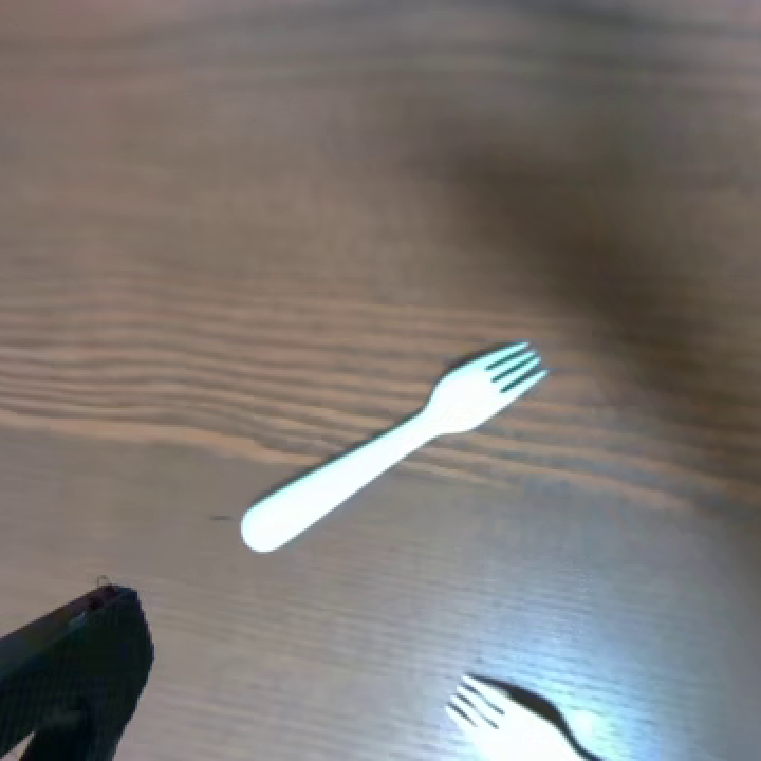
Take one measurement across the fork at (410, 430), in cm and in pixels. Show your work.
True size ≈ 16.3 cm
Opposite edges: (242, 533), (538, 353)
Apparent size = √((538 - 242)² + (533 - 353)²) = 346 px
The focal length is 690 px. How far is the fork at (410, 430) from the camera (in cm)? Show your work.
Depth = focal length · true size / apparent size = 690 · 16.3 / 346 = 32.5 cm
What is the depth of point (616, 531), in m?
0.300
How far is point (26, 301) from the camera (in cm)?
36.4
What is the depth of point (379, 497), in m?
0.319
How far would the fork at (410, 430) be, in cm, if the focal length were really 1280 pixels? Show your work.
Depth = focal length · true size / apparent size = 1280 · 16.3 / 346 = 60.3 cm
